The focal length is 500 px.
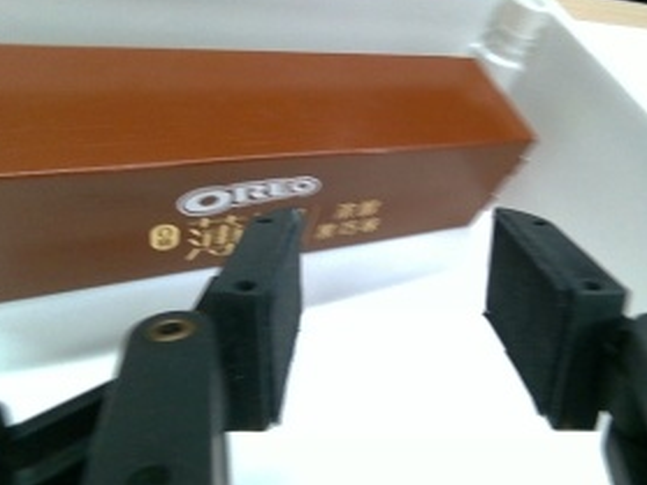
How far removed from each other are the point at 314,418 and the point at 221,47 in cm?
12.1

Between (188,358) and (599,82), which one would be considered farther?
(599,82)

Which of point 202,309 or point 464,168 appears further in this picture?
point 464,168

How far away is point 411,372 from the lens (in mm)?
171

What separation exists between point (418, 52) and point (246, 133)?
91 millimetres

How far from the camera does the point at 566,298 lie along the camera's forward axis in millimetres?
74

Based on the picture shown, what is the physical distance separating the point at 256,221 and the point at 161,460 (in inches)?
2.14

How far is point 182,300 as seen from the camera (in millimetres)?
166

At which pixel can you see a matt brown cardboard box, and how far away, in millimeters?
(195,168), 133 millimeters

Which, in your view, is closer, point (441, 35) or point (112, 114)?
point (112, 114)

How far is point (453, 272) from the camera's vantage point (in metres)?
0.20

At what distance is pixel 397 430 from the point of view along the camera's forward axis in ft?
0.52

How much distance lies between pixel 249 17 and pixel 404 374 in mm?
128

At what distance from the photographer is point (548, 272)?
0.260 feet

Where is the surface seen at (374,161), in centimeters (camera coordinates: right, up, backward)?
(1.6, 2.5, -15.6)

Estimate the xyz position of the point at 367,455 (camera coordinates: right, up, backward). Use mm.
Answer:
(14, -65, -151)

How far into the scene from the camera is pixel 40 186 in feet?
0.40

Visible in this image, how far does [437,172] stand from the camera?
17.3cm
